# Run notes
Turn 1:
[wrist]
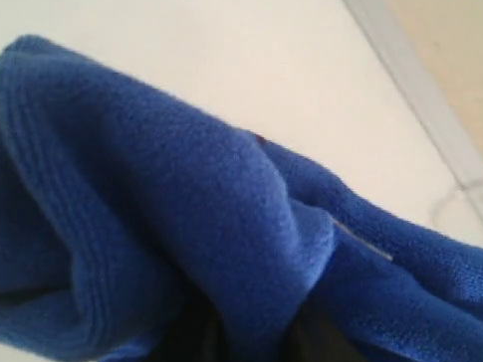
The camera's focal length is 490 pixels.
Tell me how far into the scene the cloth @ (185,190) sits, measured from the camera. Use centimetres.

Along the camera's viewing axis, the cloth @ (185,190) is 8.6 cm out.

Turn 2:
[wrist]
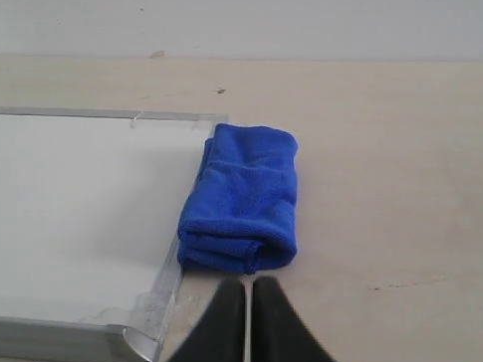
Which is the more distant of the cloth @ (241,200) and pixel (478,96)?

Of the cloth @ (241,200) and pixel (478,96), the more distant from the viewpoint is pixel (478,96).

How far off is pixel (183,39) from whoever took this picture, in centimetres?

In this image, the depth of pixel (183,39) is roughly 66.4 cm.

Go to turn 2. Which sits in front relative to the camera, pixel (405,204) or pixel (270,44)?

Of pixel (270,44) and pixel (405,204), the one nearer the lens is pixel (405,204).

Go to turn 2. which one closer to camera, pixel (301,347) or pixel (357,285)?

Of pixel (301,347) and pixel (357,285), the shallower in depth is pixel (301,347).

